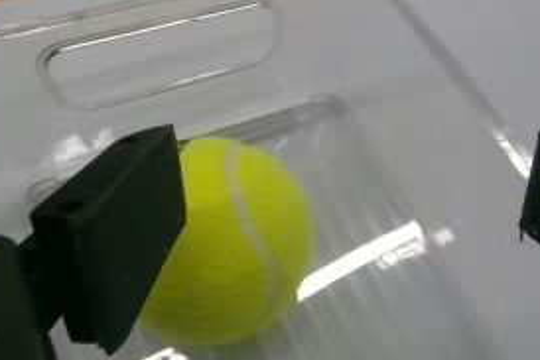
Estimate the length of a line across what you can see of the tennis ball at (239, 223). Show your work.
True size ≈ 6.6 cm
Edge pixels: (211, 342), (258, 149)
Size in pixels = √((258 − 211)² + (342 − 149)²) = 199 px
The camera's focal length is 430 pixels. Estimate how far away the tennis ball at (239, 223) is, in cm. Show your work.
Distance = focal length × true size / size in pixels = 430 × 6.6 / 199 = 14.3 cm
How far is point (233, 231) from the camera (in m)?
0.132
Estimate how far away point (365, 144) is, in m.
0.205
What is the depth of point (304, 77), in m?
0.222
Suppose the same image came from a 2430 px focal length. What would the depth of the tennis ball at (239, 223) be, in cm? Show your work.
Distance = focal length × true size / size in pixels = 2430 × 6.6 / 199 = 80.6 cm
